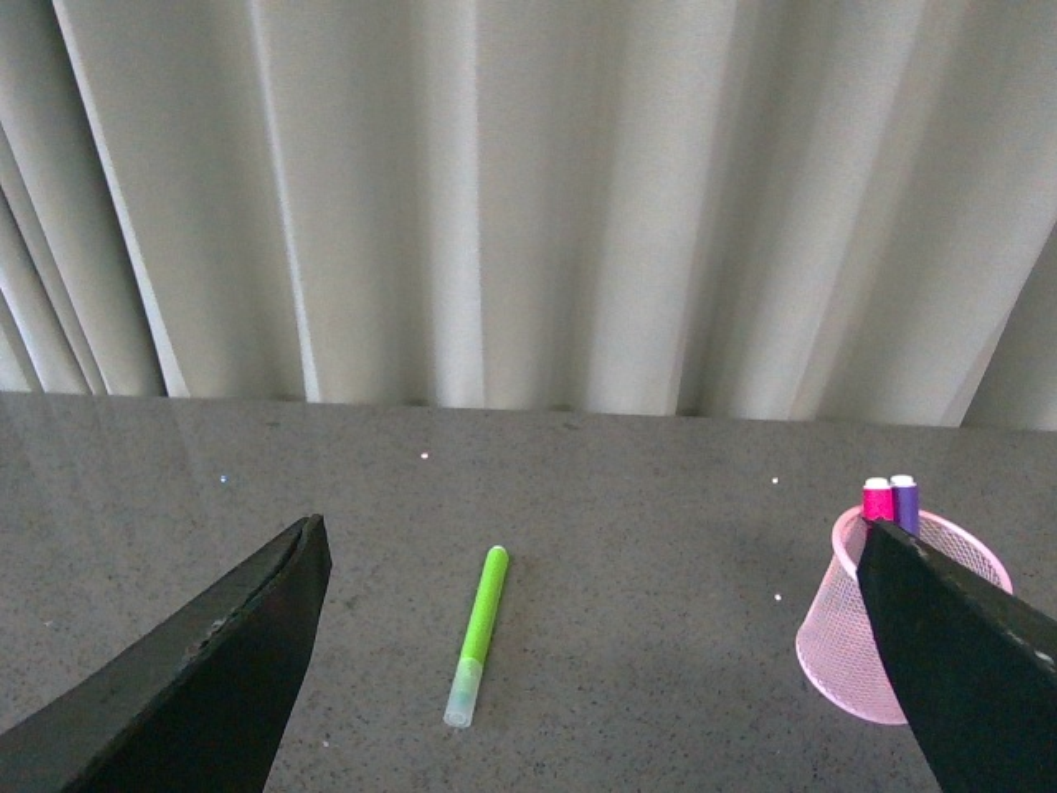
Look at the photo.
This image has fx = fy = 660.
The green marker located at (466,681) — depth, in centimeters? 38.6
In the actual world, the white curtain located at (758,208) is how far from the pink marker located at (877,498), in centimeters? 31.1
